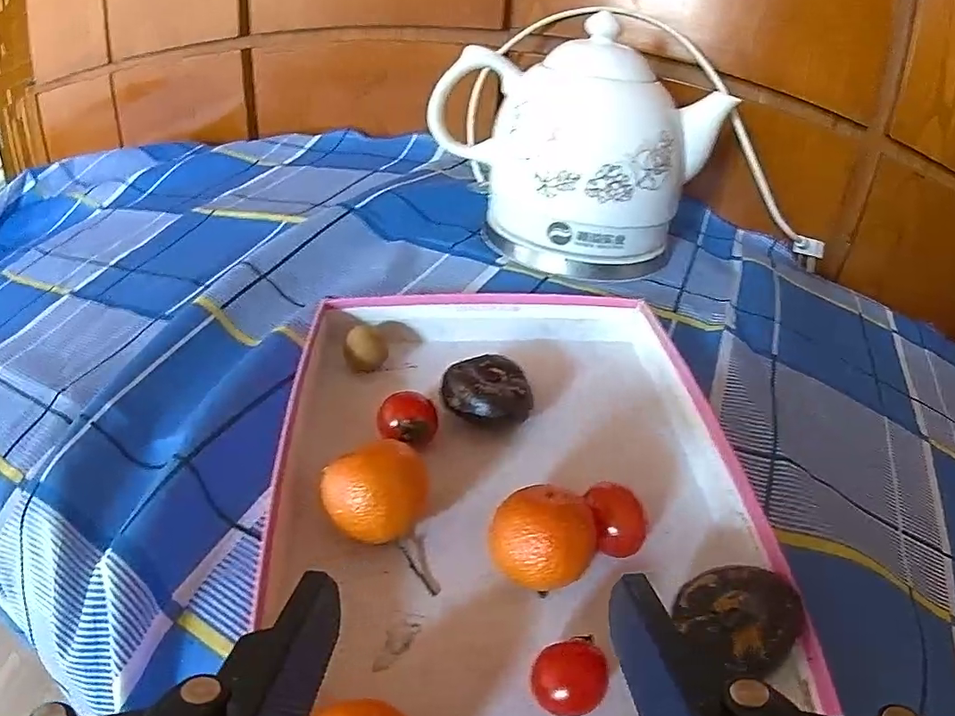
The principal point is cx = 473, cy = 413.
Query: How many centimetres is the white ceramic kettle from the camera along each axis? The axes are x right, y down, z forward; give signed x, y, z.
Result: (7.7, -19.0, 32.4)
